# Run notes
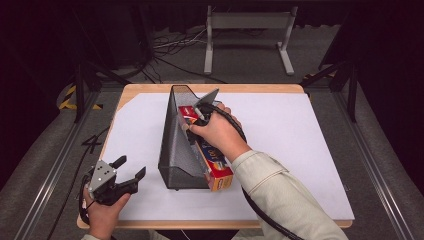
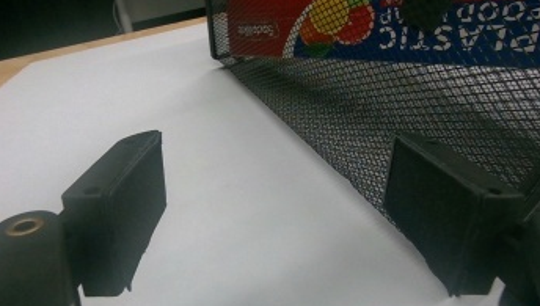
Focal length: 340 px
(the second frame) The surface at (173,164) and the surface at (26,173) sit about 11 centimetres from each other.
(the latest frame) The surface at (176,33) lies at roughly 45 centimetres from the camera.
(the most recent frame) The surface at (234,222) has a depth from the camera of 21 centimetres.
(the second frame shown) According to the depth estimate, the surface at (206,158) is 25 centimetres from the camera.
